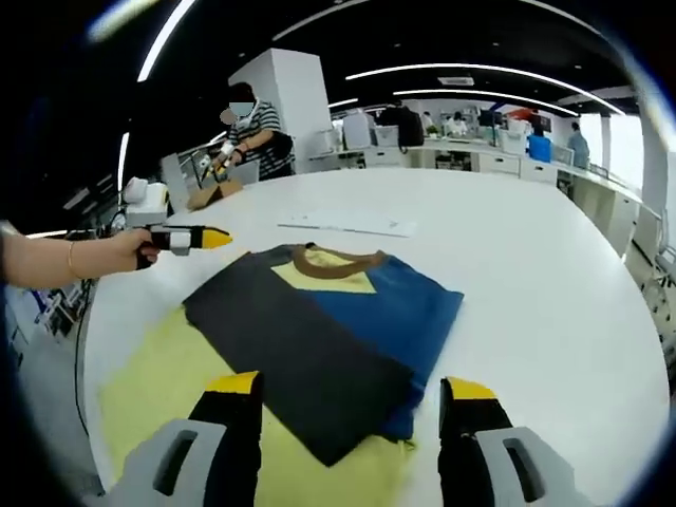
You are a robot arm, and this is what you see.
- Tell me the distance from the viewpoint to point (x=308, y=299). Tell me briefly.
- Estimated at 23.6 cm.
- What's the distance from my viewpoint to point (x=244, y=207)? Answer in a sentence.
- Point (x=244, y=207) sits about 71.4 cm away.
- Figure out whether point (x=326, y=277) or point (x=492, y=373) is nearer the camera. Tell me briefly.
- Point (x=492, y=373).
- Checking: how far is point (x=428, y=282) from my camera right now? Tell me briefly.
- Maybe 22.5 cm.
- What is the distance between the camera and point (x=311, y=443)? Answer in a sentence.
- I'd estimate 11.4 cm.
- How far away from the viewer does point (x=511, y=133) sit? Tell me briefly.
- Estimated at 126.3 cm.
